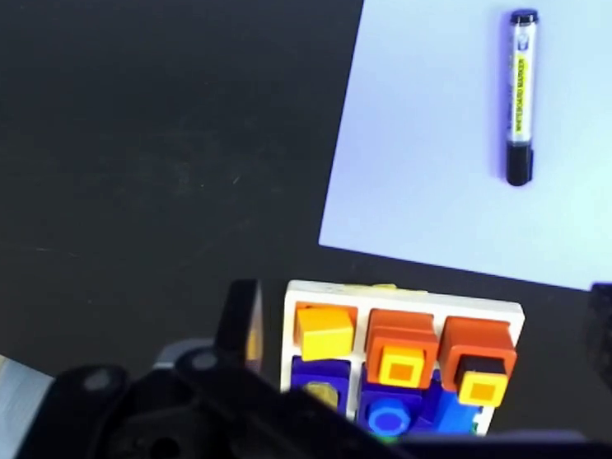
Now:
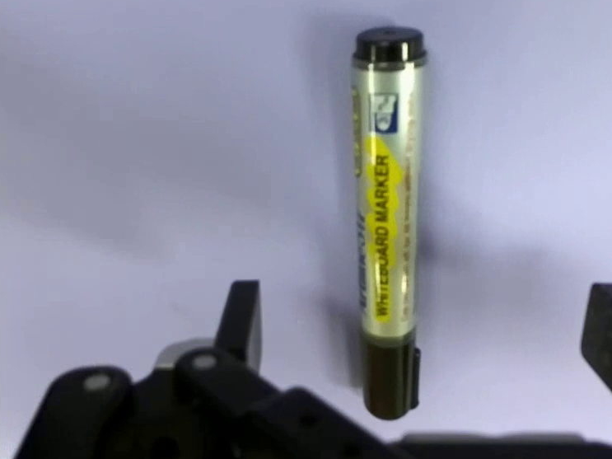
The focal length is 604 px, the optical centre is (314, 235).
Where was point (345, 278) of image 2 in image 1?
[498, 120]
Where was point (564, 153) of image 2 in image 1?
[595, 55]
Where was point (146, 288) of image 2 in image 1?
[408, 131]
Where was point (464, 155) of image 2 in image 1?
[553, 59]
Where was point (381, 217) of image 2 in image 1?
[519, 85]
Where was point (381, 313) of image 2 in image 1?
[517, 130]
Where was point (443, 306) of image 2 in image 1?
[543, 131]
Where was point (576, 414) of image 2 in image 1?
[608, 186]
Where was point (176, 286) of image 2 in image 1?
[422, 129]
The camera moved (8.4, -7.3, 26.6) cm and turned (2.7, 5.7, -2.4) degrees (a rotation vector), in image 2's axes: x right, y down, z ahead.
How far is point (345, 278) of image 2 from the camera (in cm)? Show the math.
In image 1: (498, 120)
Lens distortion: small
Without the rotation = (498, 120) rotated by (-2.7, -5.7, 2.4) degrees = (437, 158)
Parallax in y = 158 - 278 = -120 px
Pixels from centre = 158 - 235 = -77 px
Depth = (focal length · move down - pixels from centre · move ahead) / parallax = (604 · (-7.3) - (-77) · 26.6) / (-120) = (-4409.2 - (-2048.2)) / (-120) = -2361 / (-120) = 19.7 cm
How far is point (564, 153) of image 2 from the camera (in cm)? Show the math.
In image 1: (595, 55)
Lens distortion: small
Without the rotation = (595, 55) rotated by (-2.7, -5.7, 2.4) degrees = (528, 102)
Parallax in y = 102 - 153 = -51 px
Pixels from centre = 102 - 235 = -133 px
Depth = (focal length · move down - pixels from centre · move ahead) / parallax = (604 · (-7.3) - (-133) · 26.6) / (-51) = (-4409.2 - (-3537.8)) / (-51) = -871.4 / (-51) = 17.1 cm
